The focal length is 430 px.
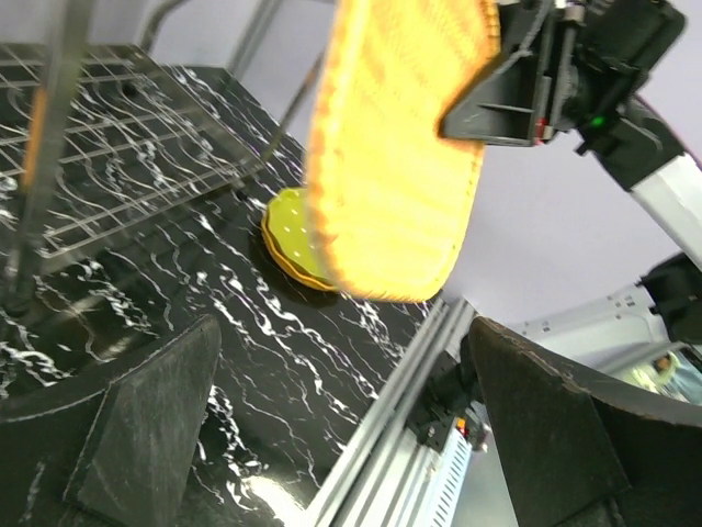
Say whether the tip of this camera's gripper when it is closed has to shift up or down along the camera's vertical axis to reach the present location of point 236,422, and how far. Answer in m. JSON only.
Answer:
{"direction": "down", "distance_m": 0.152}

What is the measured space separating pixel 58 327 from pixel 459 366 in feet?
1.694

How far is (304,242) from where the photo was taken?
0.701m

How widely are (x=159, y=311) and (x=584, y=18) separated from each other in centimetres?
50.5

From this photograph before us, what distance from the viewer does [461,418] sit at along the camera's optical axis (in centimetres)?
70.2

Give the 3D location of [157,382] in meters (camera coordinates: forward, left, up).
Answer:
(0.097, 0.045, -0.026)

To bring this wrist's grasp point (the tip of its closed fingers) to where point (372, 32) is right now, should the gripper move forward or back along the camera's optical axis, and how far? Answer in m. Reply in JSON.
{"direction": "forward", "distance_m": 0.030}

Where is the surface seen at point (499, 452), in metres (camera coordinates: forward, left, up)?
(0.121, -0.042, -0.053)

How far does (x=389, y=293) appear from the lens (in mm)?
229

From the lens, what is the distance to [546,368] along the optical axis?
0.095 meters

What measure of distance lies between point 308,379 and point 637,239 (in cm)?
64.8

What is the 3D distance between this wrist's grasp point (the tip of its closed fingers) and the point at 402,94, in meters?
0.134

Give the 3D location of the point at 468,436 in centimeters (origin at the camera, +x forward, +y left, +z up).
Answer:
(68.3, -18.7, -27.1)

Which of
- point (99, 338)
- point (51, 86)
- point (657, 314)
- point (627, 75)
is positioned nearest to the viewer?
point (51, 86)

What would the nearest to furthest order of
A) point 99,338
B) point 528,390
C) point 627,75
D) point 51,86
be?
point 528,390
point 51,86
point 627,75
point 99,338

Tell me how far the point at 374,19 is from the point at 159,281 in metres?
0.438

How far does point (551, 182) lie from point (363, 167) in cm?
70.6

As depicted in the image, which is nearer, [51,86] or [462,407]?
[51,86]

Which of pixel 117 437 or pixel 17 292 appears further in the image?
pixel 17 292

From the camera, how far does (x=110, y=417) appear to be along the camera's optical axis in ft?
0.256

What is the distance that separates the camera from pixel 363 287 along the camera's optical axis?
203 millimetres

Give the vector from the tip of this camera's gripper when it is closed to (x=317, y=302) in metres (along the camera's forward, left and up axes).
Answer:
(0.519, 0.053, -0.035)

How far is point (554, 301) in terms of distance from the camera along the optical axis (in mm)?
881

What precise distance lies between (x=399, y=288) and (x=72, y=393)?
0.180 meters

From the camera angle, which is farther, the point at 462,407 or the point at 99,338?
the point at 462,407

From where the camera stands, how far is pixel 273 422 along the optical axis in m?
0.498

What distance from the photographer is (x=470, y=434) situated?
2.253 feet
